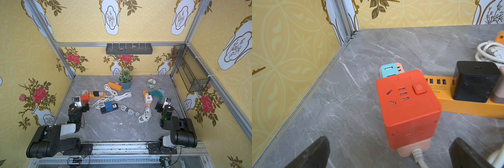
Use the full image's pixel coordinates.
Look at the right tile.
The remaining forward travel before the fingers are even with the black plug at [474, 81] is 8 cm.
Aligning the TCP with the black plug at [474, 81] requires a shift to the right.
